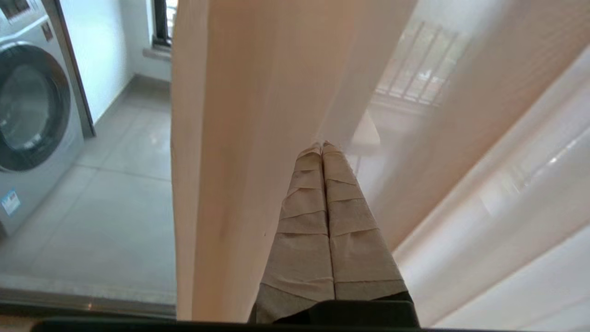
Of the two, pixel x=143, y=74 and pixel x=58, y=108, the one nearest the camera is pixel x=58, y=108.
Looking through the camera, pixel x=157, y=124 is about 1.64m away.
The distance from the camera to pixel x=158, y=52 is 1.64m.
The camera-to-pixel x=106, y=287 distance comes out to 1.11m.
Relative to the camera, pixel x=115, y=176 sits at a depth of 1.40m.
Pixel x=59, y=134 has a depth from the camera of 1.21m.
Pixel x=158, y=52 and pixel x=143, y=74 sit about 0.20m from each other.
